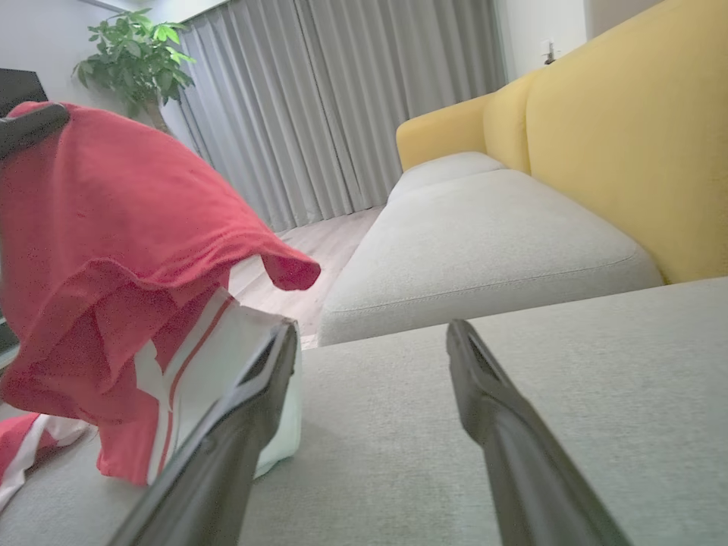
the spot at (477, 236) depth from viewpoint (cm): 70.5
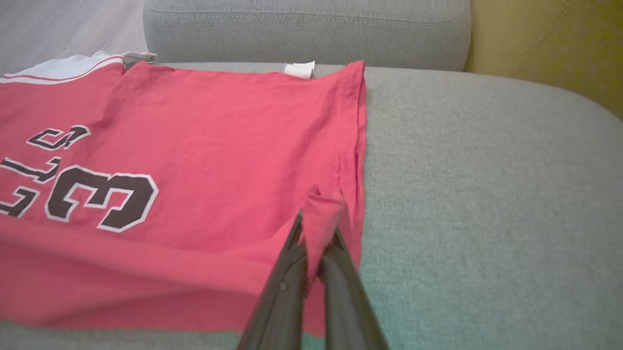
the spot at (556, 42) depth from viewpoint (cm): 27.7
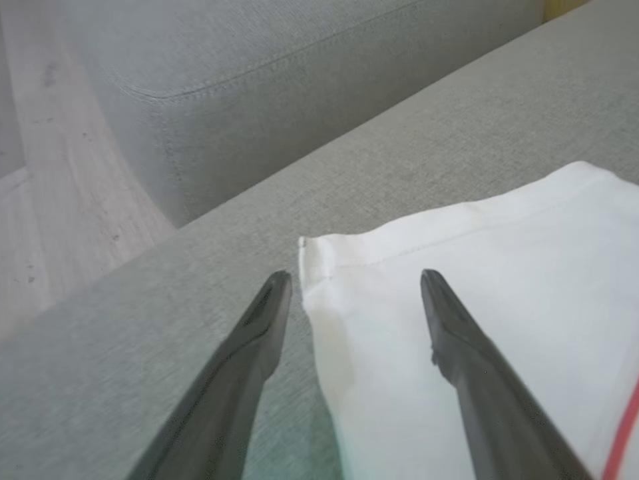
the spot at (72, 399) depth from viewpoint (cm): 12.5
